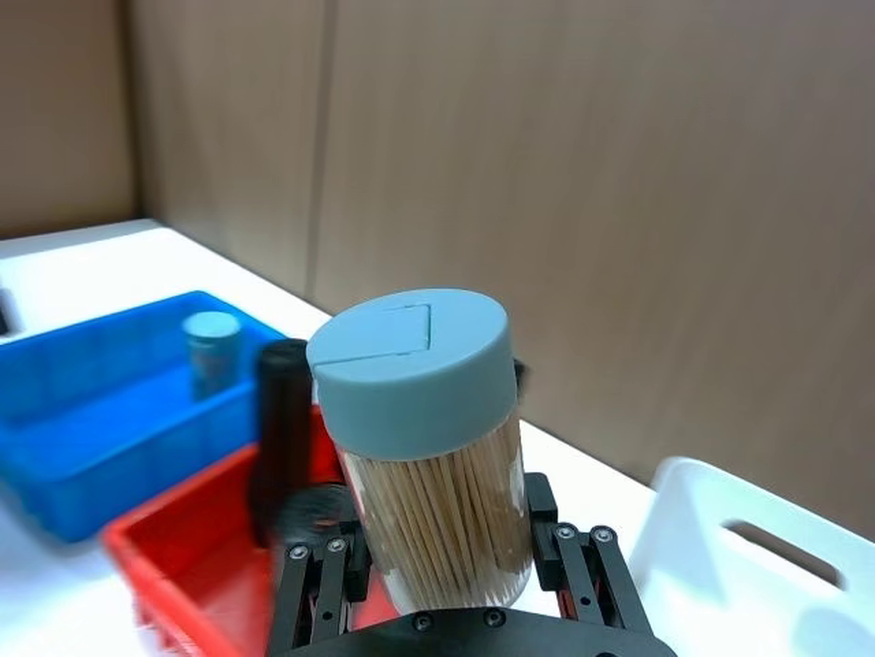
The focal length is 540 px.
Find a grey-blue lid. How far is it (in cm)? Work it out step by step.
Location: (412, 368)
Opposite edges: (319, 398), (510, 350)
Span in pixels = sqrt((510 - 319)^2 + (398 - 350)^2) = 197 px
Actual span: about 4.2 cm
Distance = focal length * actual span / span in pixels = 540 * 4.2 / 197 = 11.5 cm
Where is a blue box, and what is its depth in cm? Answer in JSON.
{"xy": [104, 424], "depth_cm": 48.8}
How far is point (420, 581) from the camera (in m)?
0.131
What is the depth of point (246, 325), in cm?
52.9
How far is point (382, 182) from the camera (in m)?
0.614
